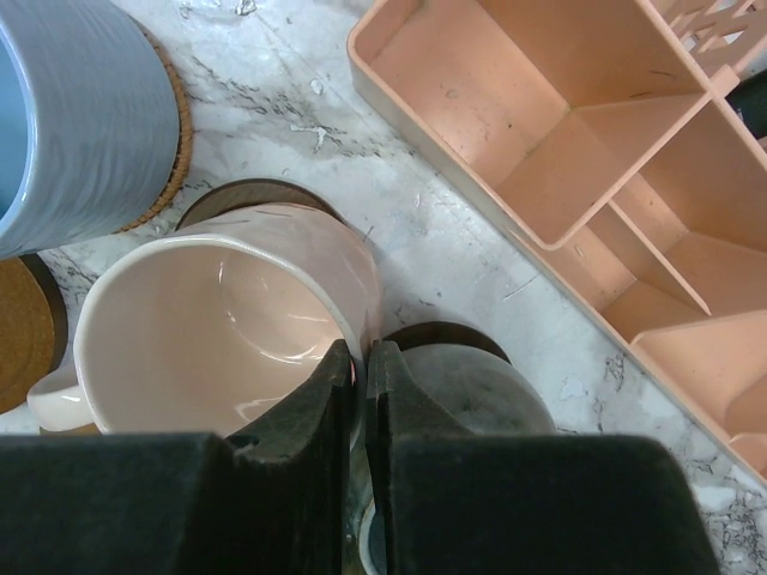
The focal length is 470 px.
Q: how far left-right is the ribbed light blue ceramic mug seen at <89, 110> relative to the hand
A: 7.9 centimetres to the left, roughly.
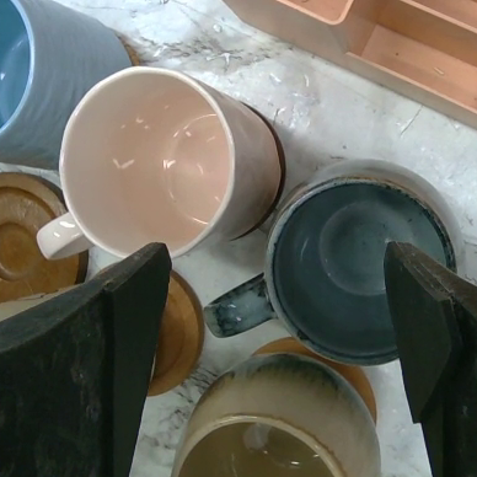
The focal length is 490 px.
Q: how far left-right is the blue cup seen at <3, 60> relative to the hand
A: 18.3 centimetres to the left, roughly.
